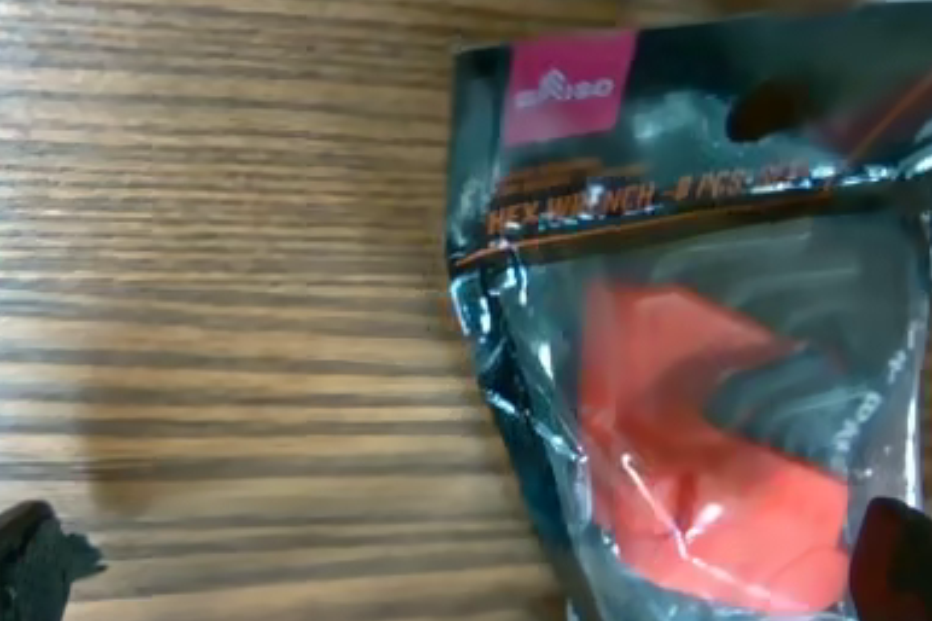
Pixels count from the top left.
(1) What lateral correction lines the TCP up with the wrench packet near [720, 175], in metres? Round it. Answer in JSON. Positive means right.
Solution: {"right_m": 0.03}
